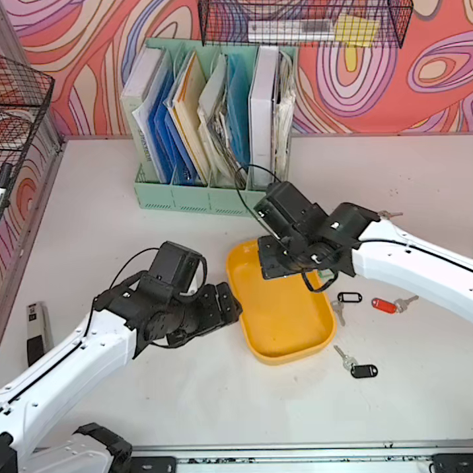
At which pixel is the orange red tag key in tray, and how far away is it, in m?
(390, 308), 0.929 m
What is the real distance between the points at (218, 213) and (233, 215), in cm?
3.3
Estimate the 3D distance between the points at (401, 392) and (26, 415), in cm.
62.2
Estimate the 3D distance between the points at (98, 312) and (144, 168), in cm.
52.6
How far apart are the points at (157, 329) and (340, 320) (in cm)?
42.5
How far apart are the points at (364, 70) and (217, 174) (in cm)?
42.2
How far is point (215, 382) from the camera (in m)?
0.854
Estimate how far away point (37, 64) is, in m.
1.095
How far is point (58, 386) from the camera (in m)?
0.479
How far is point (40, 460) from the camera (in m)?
0.543
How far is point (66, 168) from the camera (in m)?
1.194
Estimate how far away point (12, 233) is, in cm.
107.6
